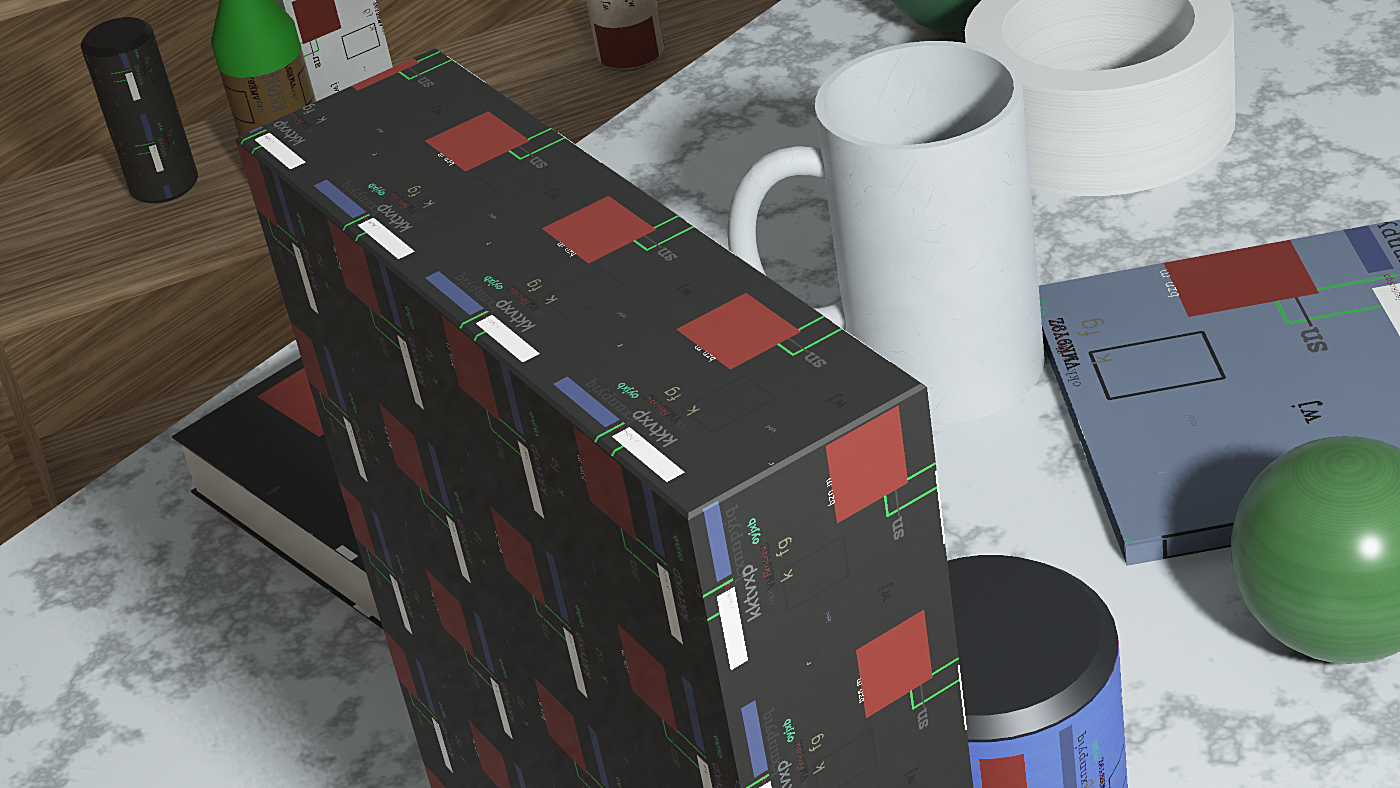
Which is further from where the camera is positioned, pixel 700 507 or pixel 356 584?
pixel 356 584

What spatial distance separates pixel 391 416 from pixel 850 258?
0.32 meters

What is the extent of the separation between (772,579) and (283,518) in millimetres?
425

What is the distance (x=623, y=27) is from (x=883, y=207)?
110.2cm

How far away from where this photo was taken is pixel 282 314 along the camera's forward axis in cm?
218.5

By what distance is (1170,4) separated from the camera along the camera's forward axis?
1014 mm

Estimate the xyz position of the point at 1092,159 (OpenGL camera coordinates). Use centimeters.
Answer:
(15.3, 9.1, -97.3)

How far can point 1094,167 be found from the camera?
975 mm

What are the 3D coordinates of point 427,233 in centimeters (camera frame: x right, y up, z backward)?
(-5.8, 3.4, -53.4)

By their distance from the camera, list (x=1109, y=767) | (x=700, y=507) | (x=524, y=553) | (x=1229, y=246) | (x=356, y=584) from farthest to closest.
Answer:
1. (x=1229, y=246)
2. (x=356, y=584)
3. (x=1109, y=767)
4. (x=524, y=553)
5. (x=700, y=507)

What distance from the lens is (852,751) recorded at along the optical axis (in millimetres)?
503

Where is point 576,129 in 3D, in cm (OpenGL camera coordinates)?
(-9.3, 19.8, -187.6)

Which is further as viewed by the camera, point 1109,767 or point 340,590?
point 340,590

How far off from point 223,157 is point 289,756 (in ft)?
3.89

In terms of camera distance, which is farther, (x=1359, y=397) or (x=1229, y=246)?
(x=1229, y=246)

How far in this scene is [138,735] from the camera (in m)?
0.82

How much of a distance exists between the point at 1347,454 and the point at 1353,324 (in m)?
0.16

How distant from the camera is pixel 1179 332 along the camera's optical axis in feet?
2.92

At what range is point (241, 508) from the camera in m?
0.89

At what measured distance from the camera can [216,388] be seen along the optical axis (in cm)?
208.8

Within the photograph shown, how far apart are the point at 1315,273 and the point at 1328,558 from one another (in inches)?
8.30

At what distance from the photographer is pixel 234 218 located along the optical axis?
1.85m

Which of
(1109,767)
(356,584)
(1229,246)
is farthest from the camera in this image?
(1229,246)
